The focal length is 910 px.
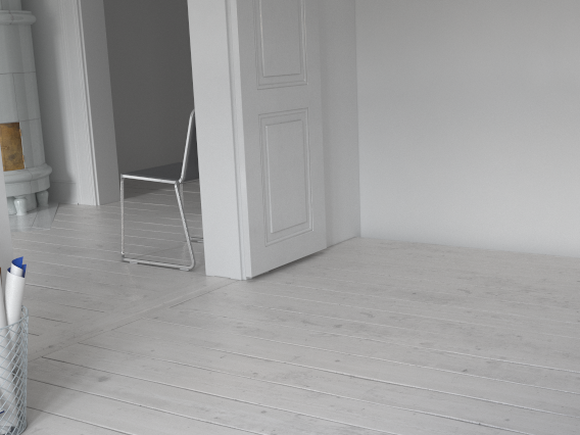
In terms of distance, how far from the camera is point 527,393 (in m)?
2.78

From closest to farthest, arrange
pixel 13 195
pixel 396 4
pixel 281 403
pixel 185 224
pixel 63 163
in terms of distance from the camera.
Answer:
pixel 281 403 < pixel 185 224 < pixel 396 4 < pixel 13 195 < pixel 63 163

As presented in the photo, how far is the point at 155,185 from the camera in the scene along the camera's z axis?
7.40 meters

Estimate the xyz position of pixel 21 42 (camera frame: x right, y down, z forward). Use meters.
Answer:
(-1.77, -1.15, 6.17)

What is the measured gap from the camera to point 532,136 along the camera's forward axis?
4.54 metres

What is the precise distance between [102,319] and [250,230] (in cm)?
83

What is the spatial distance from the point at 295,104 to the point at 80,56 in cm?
247

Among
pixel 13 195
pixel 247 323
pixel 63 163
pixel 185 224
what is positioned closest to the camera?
pixel 247 323

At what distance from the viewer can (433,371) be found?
3016 mm

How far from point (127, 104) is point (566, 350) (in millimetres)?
5477

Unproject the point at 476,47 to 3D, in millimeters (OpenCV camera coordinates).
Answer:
(955, -870, 4632)

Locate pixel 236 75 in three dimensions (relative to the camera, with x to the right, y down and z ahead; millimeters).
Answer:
(-237, -634, 4097)

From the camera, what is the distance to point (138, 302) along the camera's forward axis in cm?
401

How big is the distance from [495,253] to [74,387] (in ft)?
7.90

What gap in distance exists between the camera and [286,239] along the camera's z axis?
14.7 feet

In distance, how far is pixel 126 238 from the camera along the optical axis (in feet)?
17.7

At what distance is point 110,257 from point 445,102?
1.97m

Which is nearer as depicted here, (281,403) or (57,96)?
(281,403)

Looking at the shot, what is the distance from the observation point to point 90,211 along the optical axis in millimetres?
6319

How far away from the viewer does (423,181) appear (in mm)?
4938

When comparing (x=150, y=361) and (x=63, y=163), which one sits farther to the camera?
(x=63, y=163)

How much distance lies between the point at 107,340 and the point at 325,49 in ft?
6.72

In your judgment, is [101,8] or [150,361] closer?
[150,361]
